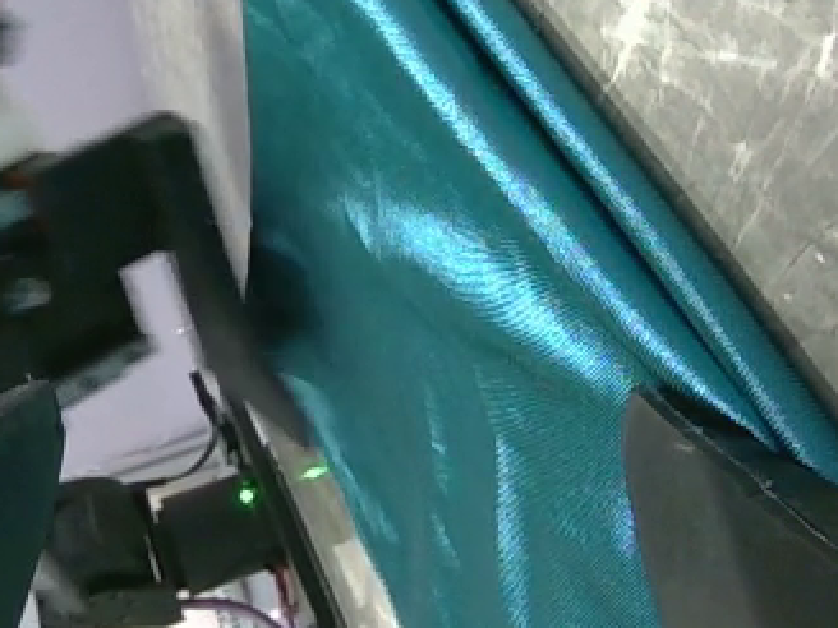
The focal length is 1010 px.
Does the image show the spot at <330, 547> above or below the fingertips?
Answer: In the image, the spot at <330, 547> is below the fingertips.
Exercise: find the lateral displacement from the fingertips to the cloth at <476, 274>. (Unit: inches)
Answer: 1.0 in right or so.
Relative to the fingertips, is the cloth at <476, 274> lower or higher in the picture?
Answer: In the picture, the cloth at <476, 274> appears higher than the fingertips.
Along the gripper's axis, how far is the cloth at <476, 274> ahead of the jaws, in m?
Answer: Close to 0.047 m.
